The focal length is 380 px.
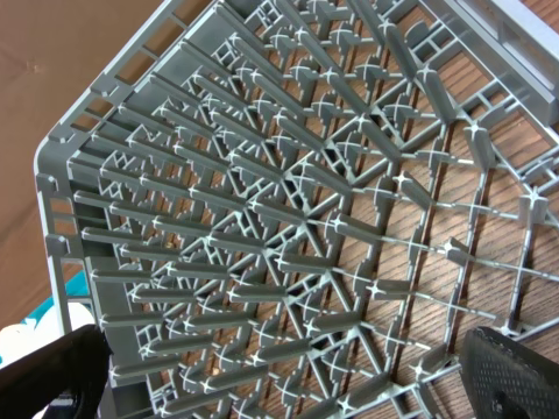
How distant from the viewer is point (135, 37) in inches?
16.58

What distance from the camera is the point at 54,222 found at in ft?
1.511

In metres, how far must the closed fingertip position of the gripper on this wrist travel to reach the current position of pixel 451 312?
0.234

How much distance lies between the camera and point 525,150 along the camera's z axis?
0.912ft

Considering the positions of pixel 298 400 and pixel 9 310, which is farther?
pixel 9 310

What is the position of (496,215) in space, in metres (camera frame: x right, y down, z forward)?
(0.164, 0.005, 0.281)

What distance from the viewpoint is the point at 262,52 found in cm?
43.3

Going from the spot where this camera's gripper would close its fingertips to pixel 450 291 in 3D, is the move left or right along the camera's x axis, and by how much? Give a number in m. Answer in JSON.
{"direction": "right", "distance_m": 0.131}

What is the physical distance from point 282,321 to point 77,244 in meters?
0.281

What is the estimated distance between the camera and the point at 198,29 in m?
0.433

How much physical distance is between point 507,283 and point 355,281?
0.372ft

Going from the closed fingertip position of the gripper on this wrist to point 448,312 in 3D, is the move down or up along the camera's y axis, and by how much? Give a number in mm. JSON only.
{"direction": "down", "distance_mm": 44}

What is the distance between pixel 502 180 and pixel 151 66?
0.393 m

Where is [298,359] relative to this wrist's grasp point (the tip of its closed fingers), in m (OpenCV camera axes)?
(0.017, 0.102, 0.249)

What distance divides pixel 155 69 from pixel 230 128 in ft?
0.444

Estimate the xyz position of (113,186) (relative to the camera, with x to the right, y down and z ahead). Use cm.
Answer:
(-23.0, -3.1, 52.5)

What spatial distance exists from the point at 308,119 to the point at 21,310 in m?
0.584

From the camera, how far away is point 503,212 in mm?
279

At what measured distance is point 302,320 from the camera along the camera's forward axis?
13.55 inches

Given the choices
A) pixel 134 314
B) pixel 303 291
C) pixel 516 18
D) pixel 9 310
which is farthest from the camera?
pixel 9 310

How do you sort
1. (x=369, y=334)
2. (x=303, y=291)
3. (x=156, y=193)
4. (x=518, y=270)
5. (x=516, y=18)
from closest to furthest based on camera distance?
1. (x=516, y=18)
2. (x=518, y=270)
3. (x=369, y=334)
4. (x=303, y=291)
5. (x=156, y=193)

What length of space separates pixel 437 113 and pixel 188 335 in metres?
0.323

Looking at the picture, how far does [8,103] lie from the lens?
501mm

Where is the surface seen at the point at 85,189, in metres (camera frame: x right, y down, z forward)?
(-0.269, -0.028, 0.526)

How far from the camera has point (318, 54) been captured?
1.176 ft

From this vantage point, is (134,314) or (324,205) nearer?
(324,205)
